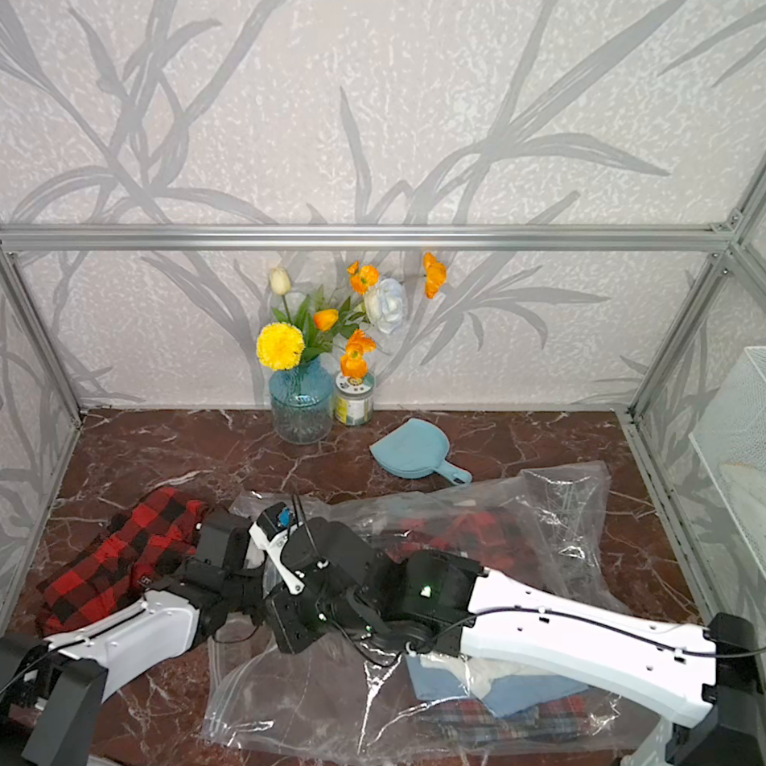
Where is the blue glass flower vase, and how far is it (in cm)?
(303, 414), 111.4 cm
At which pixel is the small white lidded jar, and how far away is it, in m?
(354, 408), 1.177 m
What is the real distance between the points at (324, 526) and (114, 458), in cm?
76.5
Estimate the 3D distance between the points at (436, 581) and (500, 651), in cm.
7.5
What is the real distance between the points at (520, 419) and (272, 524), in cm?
77.6
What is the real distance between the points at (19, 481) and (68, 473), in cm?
8.7
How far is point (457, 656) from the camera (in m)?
0.503
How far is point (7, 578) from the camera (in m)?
1.030
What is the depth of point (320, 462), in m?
1.159
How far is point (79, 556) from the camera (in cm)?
100.0
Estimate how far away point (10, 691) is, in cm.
45.2
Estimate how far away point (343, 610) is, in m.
0.559
